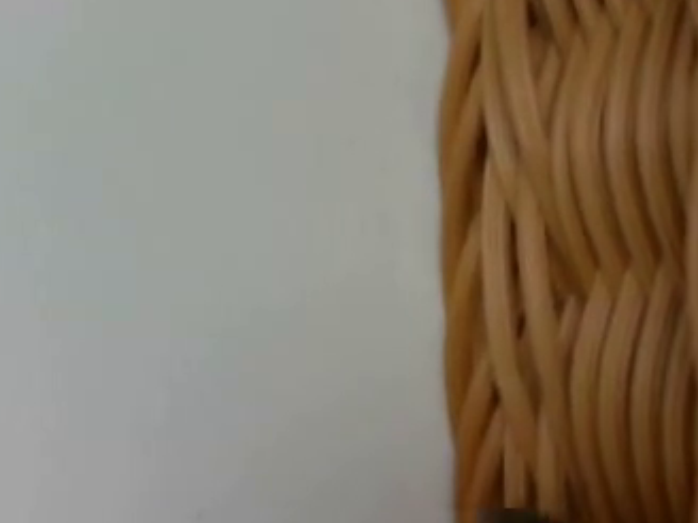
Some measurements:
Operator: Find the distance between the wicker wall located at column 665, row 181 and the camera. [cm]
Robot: 11.2
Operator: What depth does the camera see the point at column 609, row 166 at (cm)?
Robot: 11.5
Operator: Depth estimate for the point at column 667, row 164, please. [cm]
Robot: 11.3
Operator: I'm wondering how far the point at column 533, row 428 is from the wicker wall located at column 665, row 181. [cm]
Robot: 2.7
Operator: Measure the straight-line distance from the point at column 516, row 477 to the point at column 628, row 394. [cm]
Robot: 1.7
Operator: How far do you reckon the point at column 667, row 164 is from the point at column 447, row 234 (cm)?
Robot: 3.2
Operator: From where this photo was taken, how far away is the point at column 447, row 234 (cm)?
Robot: 14.0
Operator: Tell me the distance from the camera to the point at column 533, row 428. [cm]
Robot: 12.4
